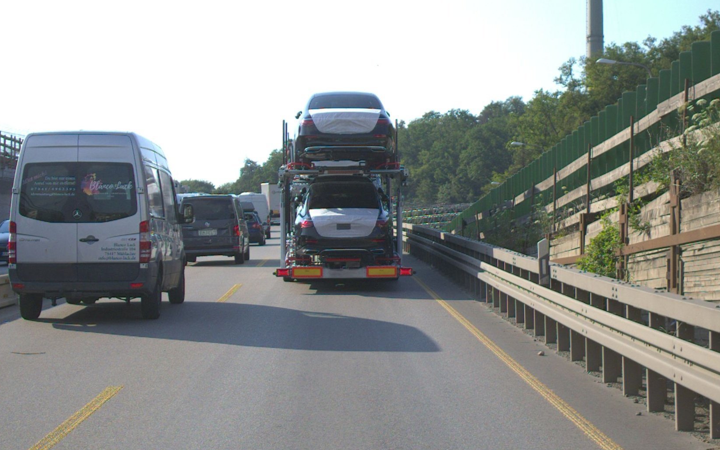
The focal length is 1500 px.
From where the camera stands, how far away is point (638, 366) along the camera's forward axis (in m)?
12.6

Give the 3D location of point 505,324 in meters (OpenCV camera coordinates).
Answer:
(2.01, 1.36, 20.55)

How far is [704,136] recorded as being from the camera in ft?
44.5

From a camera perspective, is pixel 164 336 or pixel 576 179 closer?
pixel 164 336

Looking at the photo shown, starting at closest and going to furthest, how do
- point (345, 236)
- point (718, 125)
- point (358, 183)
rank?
1. point (718, 125)
2. point (345, 236)
3. point (358, 183)

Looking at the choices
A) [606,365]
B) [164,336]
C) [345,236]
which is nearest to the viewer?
[606,365]

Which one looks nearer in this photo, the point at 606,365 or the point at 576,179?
the point at 606,365

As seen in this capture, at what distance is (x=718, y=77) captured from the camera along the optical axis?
50.7 ft

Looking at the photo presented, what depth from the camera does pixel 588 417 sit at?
1150 cm

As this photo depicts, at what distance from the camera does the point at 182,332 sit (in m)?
19.1

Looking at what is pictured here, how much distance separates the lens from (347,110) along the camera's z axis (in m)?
27.0

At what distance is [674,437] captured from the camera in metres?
10.6

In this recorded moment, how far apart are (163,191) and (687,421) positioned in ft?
36.3

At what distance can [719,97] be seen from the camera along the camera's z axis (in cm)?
1516

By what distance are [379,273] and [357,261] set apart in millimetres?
1670

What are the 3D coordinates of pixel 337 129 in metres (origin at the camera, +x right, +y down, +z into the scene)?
(-0.41, -1.71, 26.98)

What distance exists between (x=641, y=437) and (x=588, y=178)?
45.9 feet

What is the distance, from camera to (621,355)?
13.6 m

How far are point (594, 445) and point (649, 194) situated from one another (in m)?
8.10

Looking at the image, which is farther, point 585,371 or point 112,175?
point 112,175

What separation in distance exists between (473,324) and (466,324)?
27 cm

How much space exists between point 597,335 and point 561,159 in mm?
13671

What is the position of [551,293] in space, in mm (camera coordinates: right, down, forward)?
(2256, 808, 17595)
